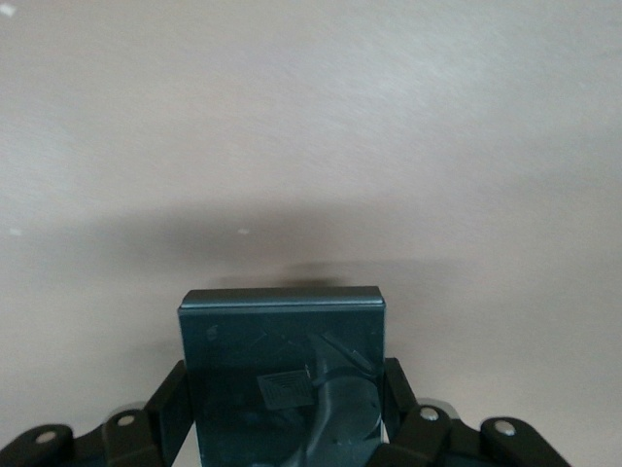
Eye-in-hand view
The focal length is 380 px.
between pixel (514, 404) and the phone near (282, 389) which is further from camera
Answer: pixel (514, 404)
